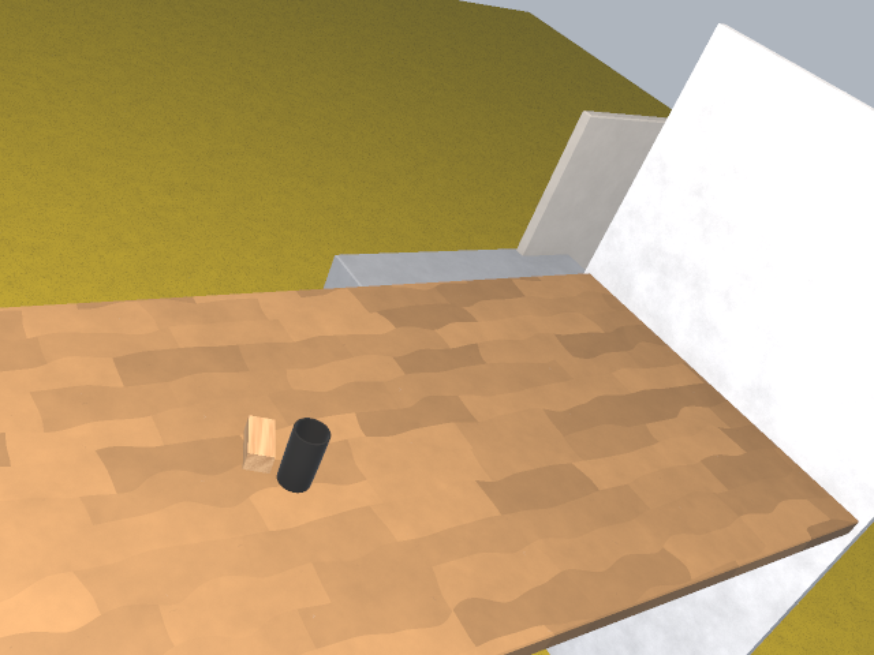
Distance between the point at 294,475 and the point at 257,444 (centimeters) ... 6
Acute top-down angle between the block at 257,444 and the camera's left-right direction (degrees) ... 81
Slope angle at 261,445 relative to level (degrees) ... 0
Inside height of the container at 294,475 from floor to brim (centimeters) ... 8
